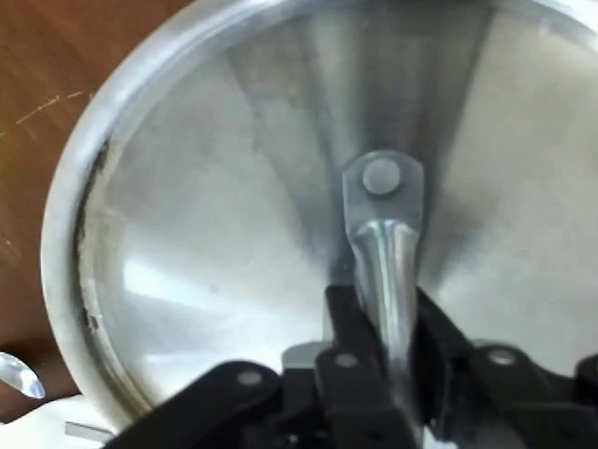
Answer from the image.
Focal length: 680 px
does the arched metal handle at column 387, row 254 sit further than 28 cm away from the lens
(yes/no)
no
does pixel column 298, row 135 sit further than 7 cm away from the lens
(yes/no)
yes
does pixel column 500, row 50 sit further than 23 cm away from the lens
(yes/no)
no
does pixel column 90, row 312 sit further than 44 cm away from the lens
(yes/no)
no
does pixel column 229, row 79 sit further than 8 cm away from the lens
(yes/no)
yes
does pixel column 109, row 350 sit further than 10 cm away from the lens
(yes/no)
yes
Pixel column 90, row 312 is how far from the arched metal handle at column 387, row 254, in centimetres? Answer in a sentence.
It comes to 8.6 cm.
